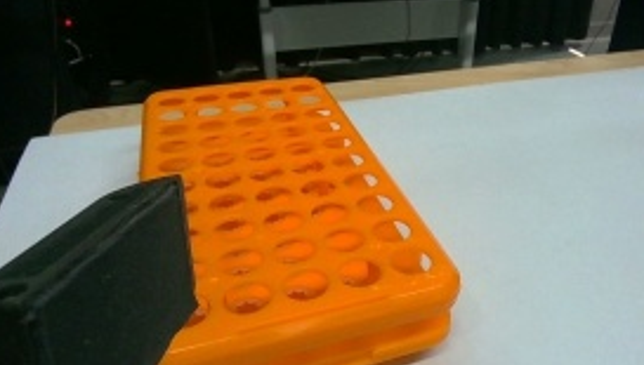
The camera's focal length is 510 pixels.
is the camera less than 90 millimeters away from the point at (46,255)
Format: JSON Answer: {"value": true}
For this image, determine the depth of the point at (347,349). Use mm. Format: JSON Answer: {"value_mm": 203}
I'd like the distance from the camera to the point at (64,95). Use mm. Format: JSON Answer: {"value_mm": 1413}
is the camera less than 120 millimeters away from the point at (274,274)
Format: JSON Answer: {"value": false}
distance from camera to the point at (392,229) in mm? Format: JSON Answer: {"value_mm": 235}
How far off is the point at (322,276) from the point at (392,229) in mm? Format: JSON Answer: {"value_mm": 44}
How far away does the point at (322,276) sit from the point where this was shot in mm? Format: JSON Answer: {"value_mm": 210}
